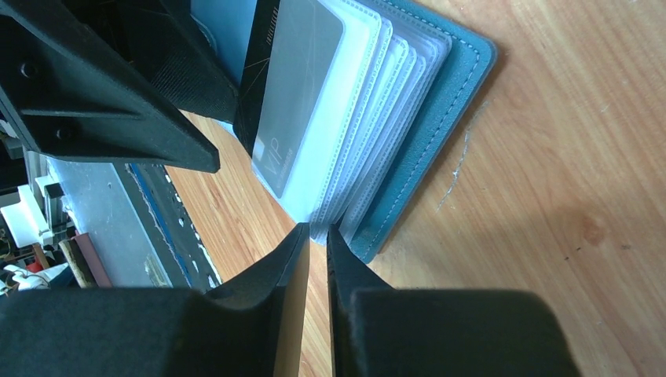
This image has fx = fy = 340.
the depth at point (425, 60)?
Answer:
9.8 centimetres
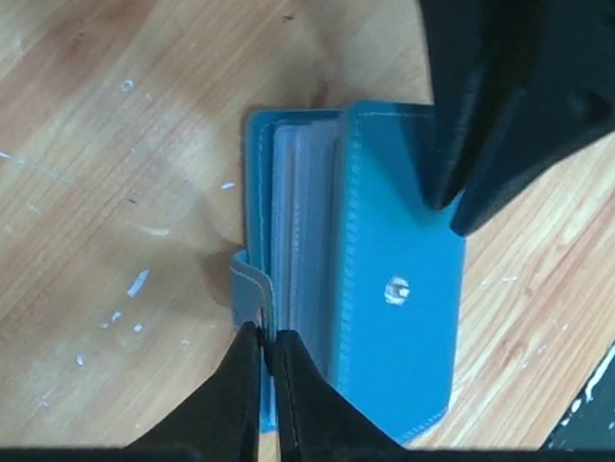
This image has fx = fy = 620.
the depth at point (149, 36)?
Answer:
16.2 centimetres
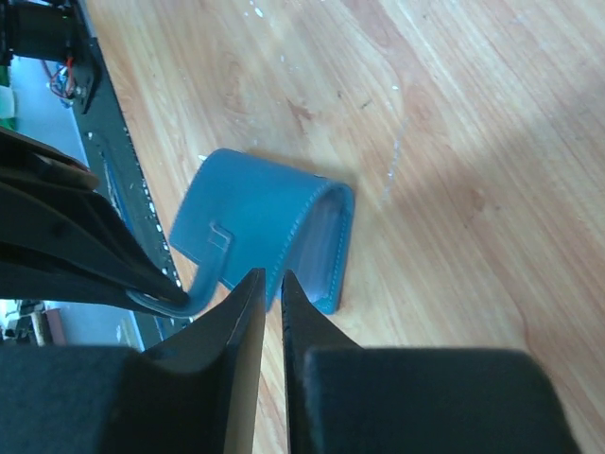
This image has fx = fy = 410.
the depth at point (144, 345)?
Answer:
43.2 centimetres
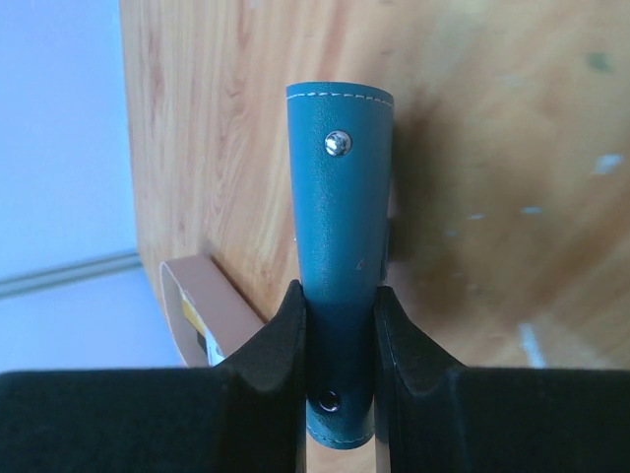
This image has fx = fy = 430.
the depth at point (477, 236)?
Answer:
14.6 centimetres
